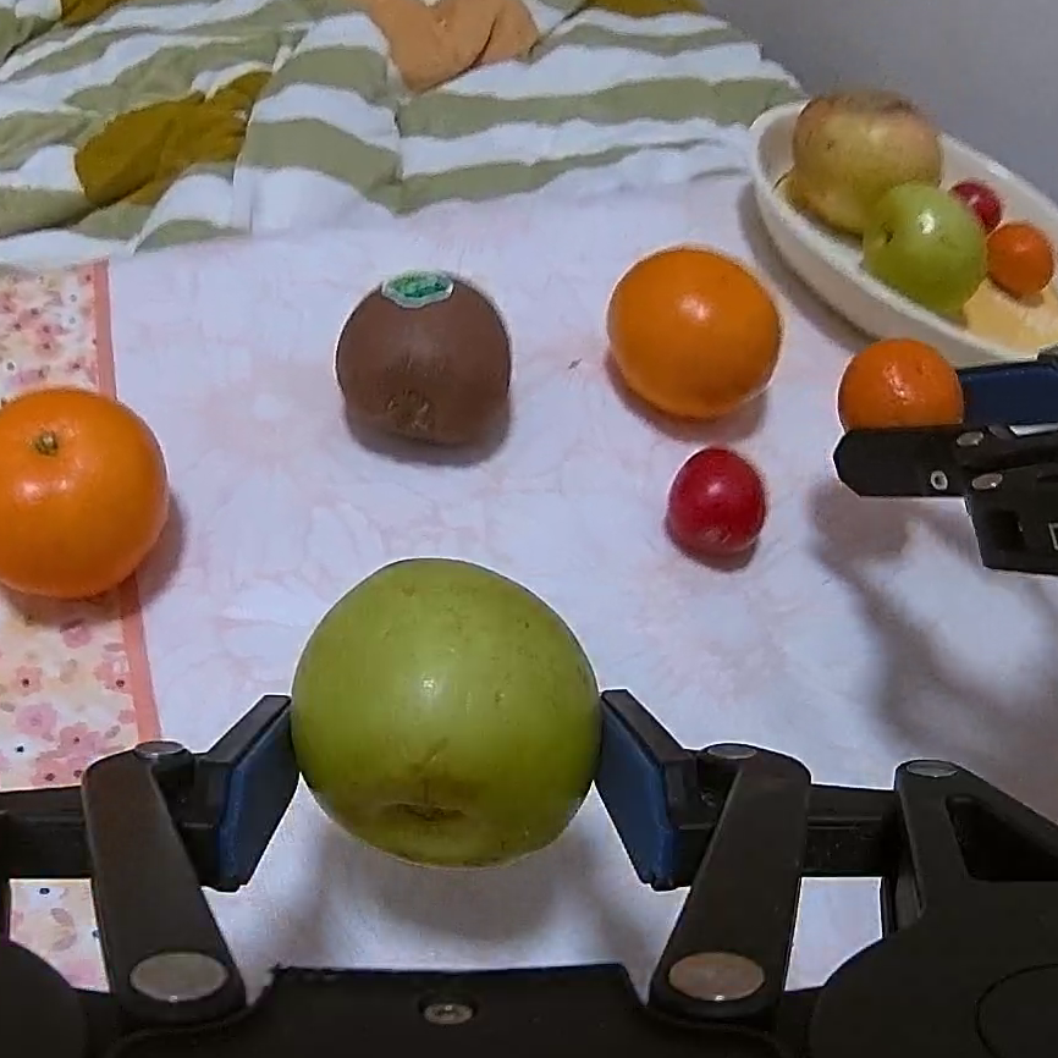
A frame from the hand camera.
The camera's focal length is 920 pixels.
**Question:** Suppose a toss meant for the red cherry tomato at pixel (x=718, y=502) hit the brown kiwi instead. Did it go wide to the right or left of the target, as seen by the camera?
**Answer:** left

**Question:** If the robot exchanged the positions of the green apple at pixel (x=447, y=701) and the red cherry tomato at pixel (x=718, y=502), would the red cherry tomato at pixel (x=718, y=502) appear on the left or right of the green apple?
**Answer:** left

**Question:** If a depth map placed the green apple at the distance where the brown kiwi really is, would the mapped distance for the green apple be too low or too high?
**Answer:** too high

